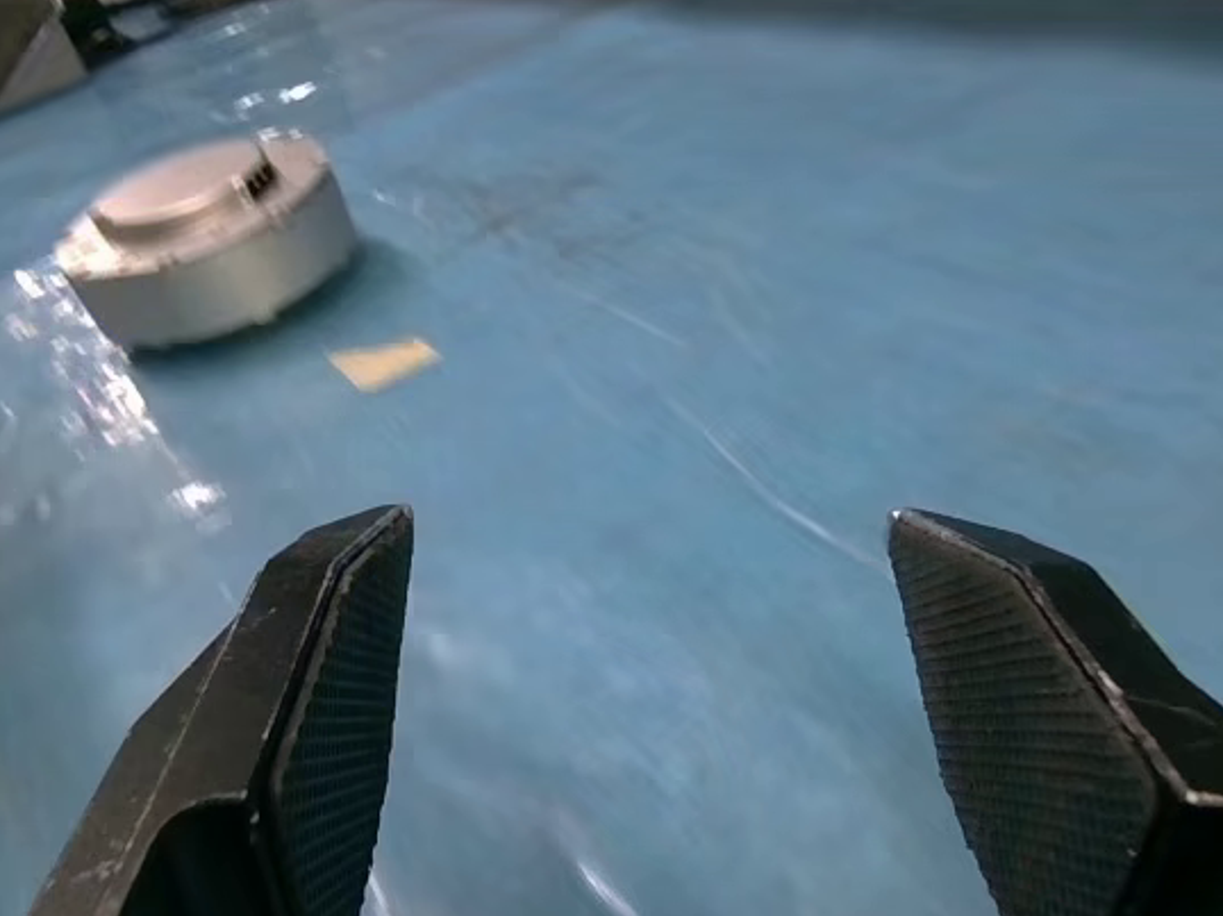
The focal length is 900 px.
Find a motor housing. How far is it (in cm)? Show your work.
Position in the image: (208, 248)
Edges: (77, 293), (343, 191)
Size in pixels = √((343 - 77)² + (293 - 191)²) = 285 px
True size ≈ 9.5 cm
Depth = focal length × true size / size in pixels = 900 × 9.5 / 285 = 30.0 cm
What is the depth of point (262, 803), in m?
0.061
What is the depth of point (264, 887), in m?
0.062
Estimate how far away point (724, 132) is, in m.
0.366
